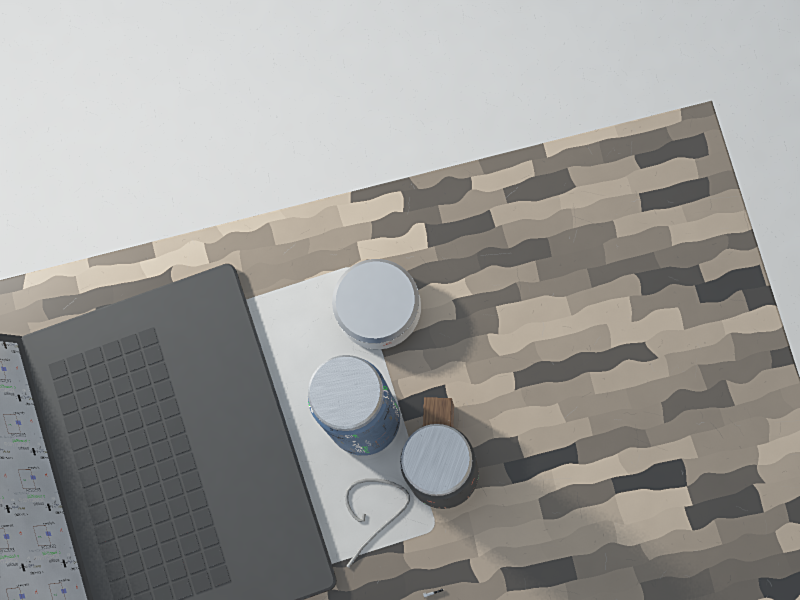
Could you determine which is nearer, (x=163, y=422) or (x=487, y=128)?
(x=163, y=422)

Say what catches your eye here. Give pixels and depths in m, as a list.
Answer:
- laptop (152,457): 1.375 m

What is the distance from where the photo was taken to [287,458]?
136.2cm

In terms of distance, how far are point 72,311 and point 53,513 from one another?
21.0 centimetres

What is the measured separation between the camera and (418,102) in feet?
7.808

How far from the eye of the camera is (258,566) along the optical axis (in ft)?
4.392

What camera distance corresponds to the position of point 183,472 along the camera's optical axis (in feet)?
4.488

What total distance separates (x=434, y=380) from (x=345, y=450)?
0.364 feet

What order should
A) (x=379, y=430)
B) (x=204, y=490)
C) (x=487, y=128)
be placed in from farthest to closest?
(x=487, y=128) → (x=204, y=490) → (x=379, y=430)

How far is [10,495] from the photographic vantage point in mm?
1306

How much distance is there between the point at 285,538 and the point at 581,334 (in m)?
0.347

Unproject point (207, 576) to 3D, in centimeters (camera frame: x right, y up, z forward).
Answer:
(-18.2, -26.2, 134.0)

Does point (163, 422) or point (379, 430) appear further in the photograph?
point (163, 422)

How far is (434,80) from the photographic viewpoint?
2387 mm

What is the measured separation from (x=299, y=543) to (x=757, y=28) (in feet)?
4.618

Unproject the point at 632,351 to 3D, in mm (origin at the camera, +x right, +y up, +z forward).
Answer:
(225, -50, 1370)

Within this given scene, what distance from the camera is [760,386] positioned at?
4.430 feet

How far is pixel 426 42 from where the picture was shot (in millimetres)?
2406
